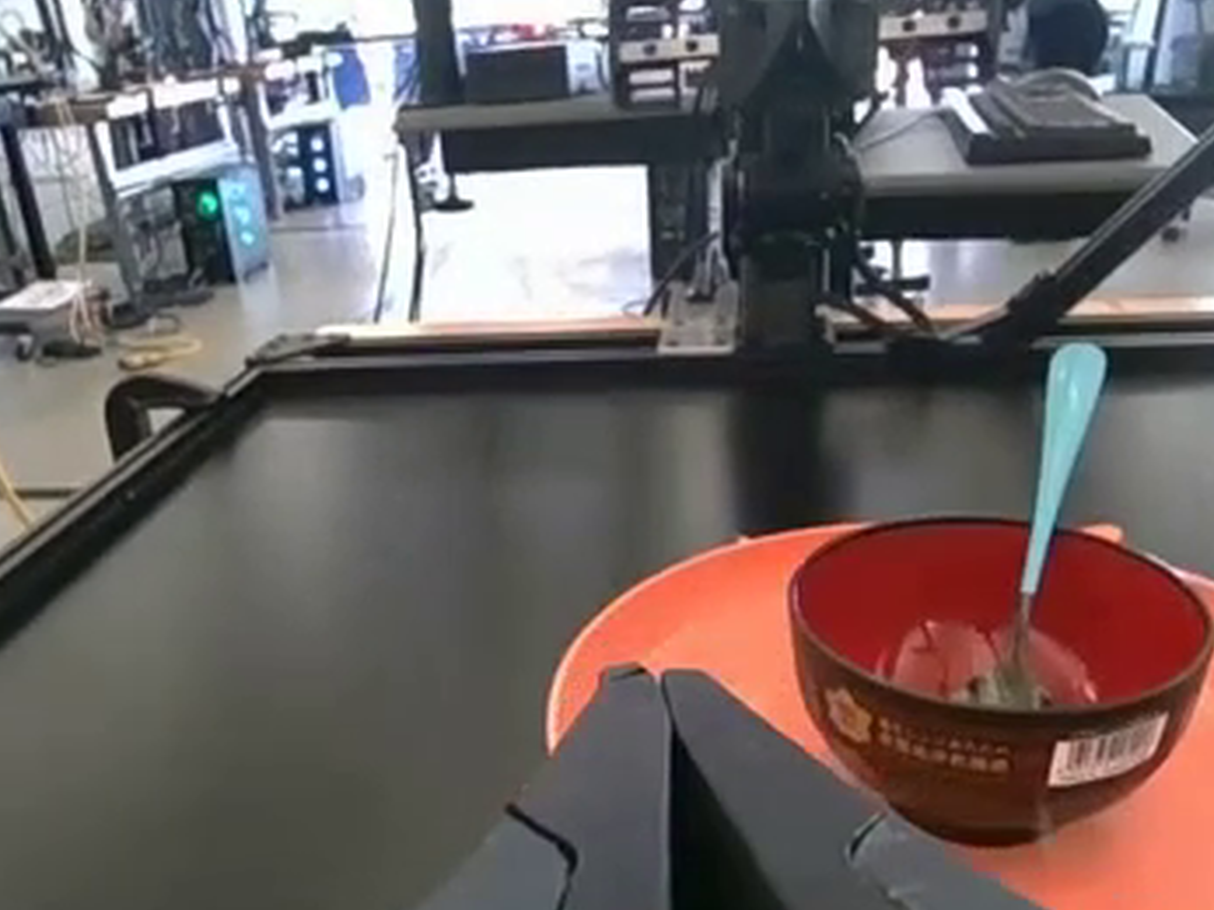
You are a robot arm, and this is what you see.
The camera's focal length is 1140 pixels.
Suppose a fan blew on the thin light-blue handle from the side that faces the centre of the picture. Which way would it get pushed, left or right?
right
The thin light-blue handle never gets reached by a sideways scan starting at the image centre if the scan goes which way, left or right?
left
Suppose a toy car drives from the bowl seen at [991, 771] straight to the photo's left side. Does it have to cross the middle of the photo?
yes
